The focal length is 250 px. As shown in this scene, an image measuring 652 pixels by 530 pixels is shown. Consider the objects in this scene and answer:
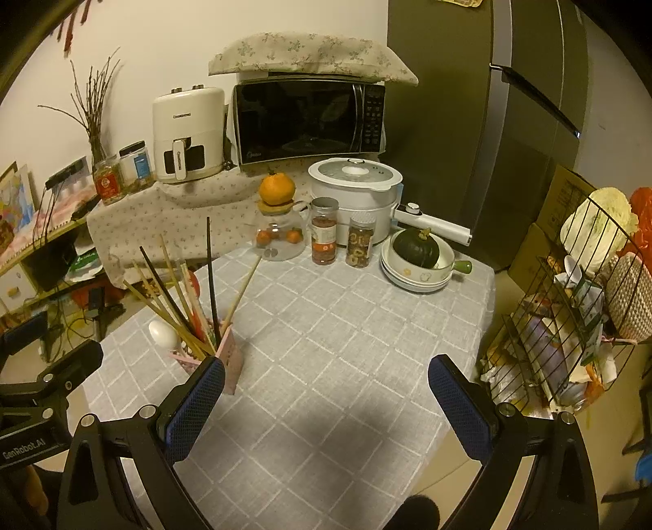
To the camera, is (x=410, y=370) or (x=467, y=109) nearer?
(x=410, y=370)

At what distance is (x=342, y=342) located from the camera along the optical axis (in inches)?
16.93

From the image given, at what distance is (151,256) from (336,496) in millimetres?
819

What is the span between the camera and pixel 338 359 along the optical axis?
407 millimetres

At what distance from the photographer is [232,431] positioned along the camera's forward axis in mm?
305

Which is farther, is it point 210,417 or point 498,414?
point 210,417

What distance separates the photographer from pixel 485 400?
0.225ft

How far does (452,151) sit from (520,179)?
25.9cm

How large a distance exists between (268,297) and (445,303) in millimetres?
375

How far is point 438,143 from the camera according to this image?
677 mm

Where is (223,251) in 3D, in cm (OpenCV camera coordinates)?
(-33.4, -11.2, 75.3)

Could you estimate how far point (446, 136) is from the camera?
2.084 ft

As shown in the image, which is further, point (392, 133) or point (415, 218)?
point (392, 133)

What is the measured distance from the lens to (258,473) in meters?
0.262

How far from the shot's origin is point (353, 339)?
43.5 centimetres

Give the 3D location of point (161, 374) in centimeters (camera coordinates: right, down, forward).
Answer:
(-29.3, 15.5, 35.5)

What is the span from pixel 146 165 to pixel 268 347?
26.55 inches

